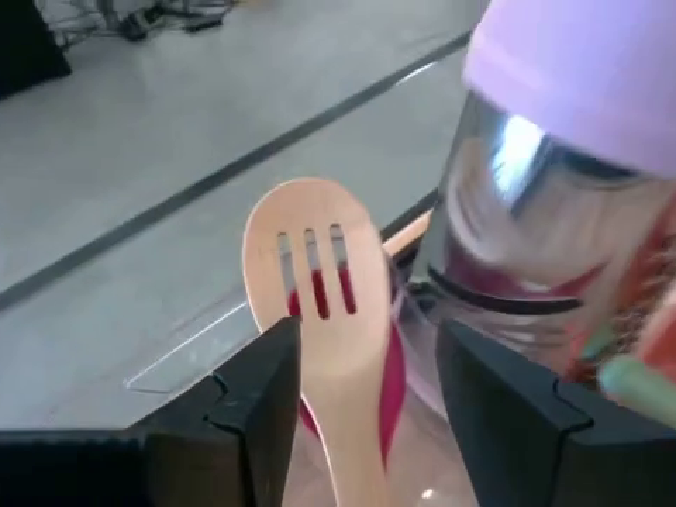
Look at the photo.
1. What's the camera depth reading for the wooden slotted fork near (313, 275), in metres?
Approximately 0.20 m.
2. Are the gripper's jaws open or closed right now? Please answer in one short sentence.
The gripper's jaws are open.
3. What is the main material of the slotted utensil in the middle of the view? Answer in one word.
Wood
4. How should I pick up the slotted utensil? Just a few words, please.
Grip its handle gently.
